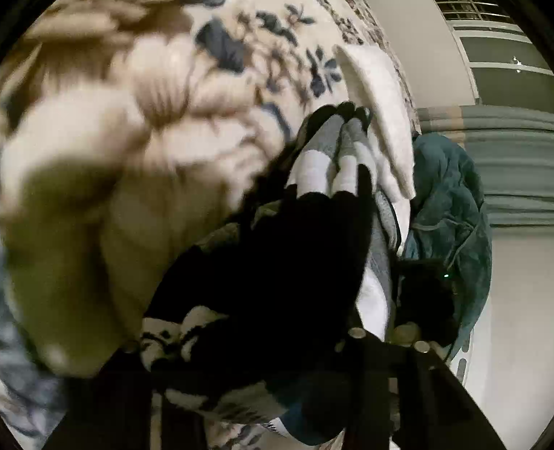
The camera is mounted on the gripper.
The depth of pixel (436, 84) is 35.2 inches.
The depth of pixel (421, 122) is 41.7 inches.
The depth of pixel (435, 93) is 36.6 inches.
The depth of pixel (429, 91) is 37.5 inches.
